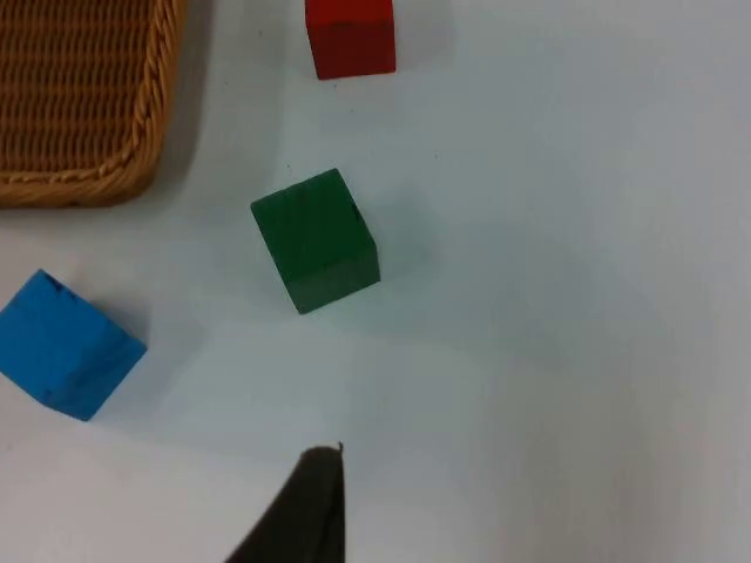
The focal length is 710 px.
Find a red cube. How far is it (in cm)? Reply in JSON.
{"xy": [350, 35], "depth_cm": 40.5}
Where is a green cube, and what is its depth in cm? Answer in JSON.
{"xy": [315, 241], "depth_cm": 35.0}
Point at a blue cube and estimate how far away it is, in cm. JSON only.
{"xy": [62, 343], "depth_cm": 34.0}
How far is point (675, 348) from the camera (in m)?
0.371
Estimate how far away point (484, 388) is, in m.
0.370
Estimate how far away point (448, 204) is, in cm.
40.8
